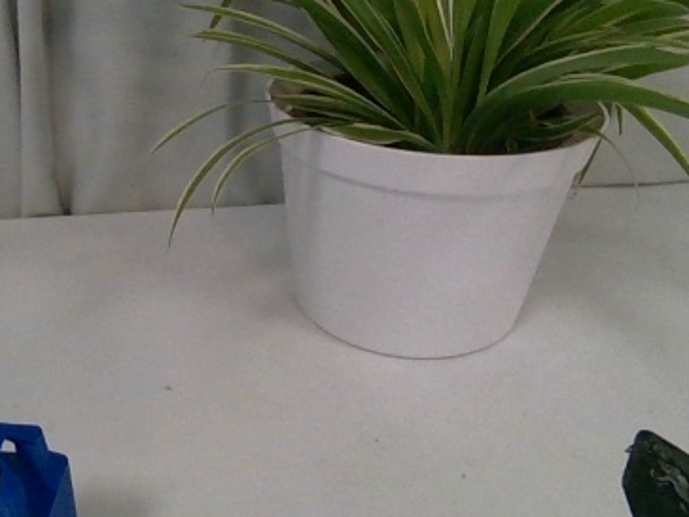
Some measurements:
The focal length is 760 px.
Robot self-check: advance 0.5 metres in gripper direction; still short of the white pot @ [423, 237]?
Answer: No.
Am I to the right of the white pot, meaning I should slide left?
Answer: No.
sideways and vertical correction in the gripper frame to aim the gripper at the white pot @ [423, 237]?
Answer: Right: 0.086 metres, down: 0.103 metres.
